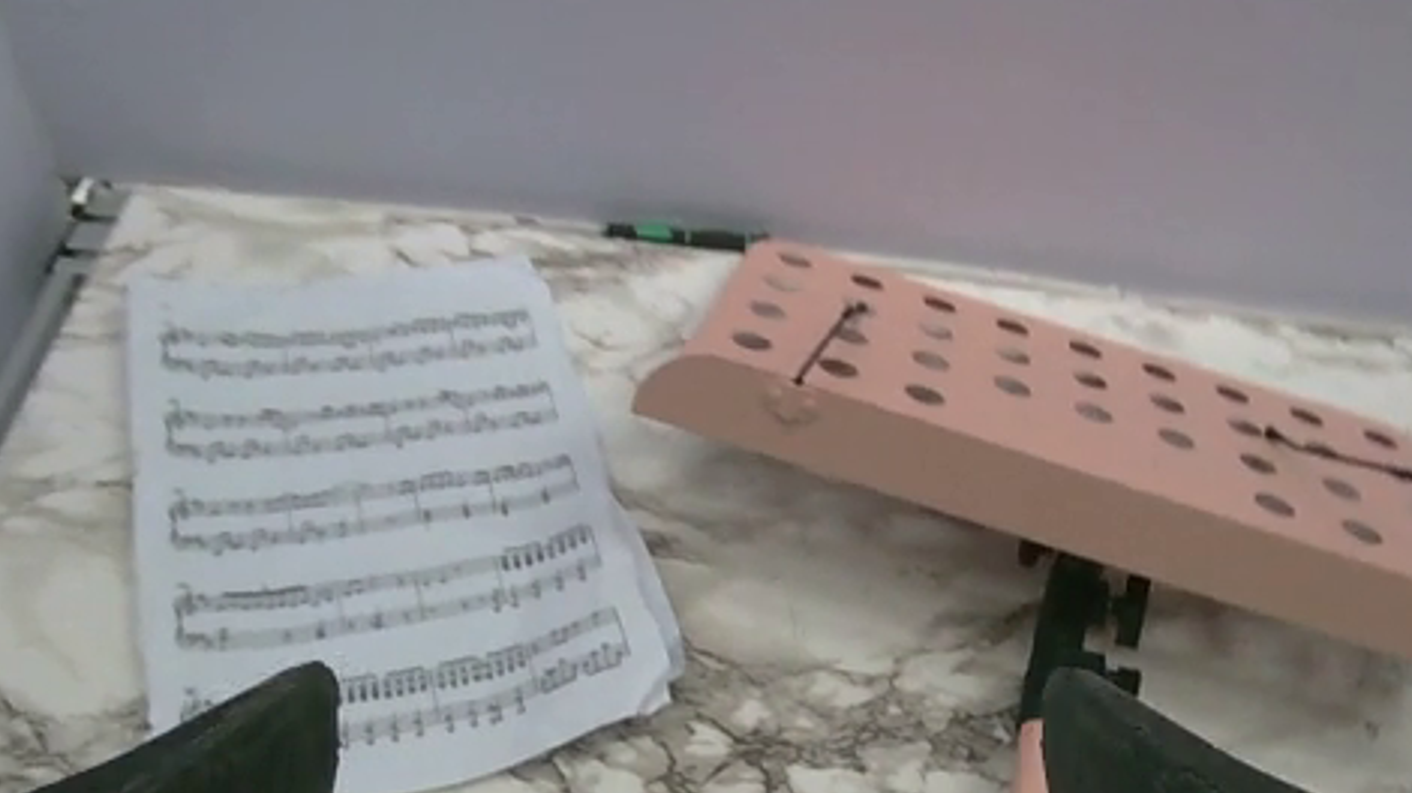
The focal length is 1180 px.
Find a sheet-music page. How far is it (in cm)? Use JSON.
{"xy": [377, 500], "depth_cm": 54.6}
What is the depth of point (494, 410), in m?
0.589
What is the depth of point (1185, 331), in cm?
71.0
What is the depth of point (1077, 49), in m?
0.613
